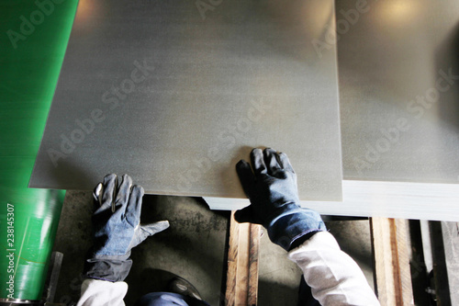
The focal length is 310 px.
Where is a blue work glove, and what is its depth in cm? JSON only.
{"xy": [117, 228], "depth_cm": 69.9}
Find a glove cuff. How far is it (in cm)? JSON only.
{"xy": [293, 225], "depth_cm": 64.5}
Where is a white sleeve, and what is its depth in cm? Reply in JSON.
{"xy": [331, 273], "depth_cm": 61.0}
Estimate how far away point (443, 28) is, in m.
0.836
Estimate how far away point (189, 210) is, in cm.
124.3
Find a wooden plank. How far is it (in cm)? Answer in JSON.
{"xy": [242, 264], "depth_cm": 100.8}
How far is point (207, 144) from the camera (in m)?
0.747
